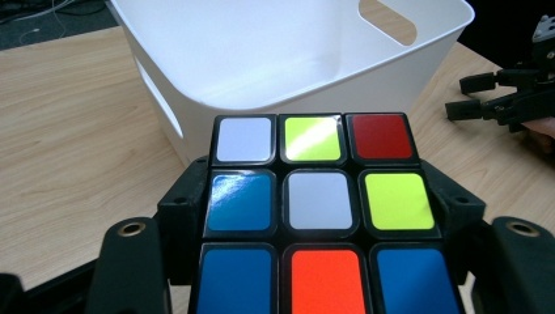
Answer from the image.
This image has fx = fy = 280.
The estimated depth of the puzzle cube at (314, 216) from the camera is 7.5 cm.
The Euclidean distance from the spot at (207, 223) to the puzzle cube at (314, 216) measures 2.8 cm.
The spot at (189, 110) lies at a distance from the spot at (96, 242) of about 16.7 cm.
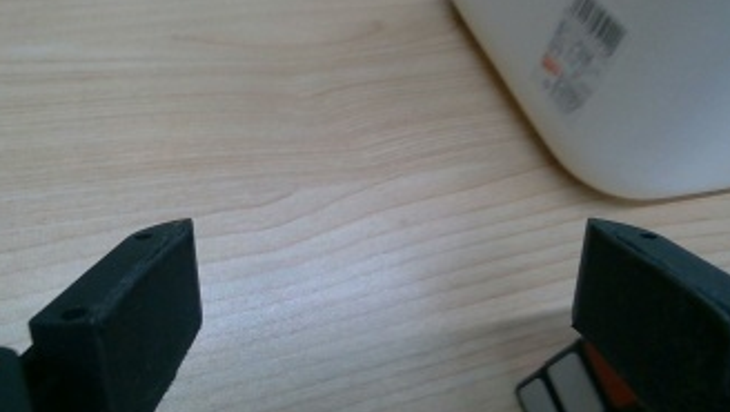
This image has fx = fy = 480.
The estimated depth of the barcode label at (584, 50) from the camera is 16.4 cm.
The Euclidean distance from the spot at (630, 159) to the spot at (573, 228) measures 3.2 cm.
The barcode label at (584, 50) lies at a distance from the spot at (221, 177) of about 13.1 cm.
